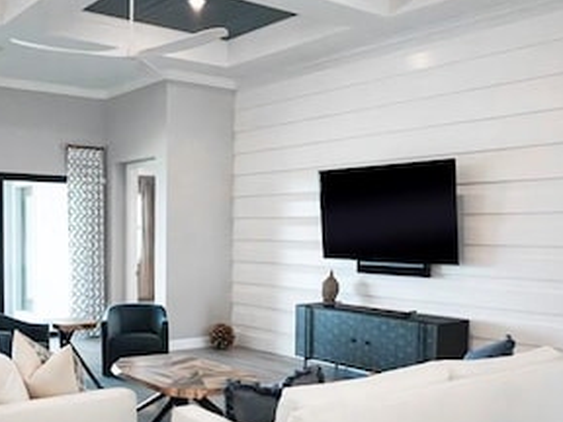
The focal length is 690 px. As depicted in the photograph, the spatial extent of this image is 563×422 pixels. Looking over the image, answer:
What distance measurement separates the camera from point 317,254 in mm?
7208

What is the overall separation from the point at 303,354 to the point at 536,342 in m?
2.05

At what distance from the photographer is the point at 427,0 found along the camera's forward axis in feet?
19.0

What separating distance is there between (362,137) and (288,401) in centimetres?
449

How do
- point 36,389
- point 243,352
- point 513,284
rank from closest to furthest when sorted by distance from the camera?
point 36,389 → point 513,284 → point 243,352

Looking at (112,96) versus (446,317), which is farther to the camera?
(112,96)

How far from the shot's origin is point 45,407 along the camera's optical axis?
305 cm

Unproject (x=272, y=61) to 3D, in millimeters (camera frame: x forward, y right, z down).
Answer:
(7280, -119, -1504)

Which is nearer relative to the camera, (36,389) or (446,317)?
(36,389)

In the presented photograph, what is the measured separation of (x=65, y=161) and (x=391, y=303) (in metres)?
4.32

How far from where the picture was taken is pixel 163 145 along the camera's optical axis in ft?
25.2

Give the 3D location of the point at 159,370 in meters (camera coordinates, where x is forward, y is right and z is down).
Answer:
(4.23, -0.77, 1.00)

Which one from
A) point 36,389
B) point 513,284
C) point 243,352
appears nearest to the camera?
point 36,389

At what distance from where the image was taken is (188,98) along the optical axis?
785 cm

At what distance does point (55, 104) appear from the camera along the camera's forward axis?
832 cm

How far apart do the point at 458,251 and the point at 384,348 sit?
1010 mm

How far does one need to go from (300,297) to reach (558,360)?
12.7ft

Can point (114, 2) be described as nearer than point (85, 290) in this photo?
Yes

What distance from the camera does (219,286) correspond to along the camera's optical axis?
8083mm

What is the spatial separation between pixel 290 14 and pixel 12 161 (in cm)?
366

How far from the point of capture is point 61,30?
6.10m

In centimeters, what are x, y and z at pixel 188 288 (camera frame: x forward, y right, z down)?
(777, -106, 88)

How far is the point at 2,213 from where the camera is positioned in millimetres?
7920
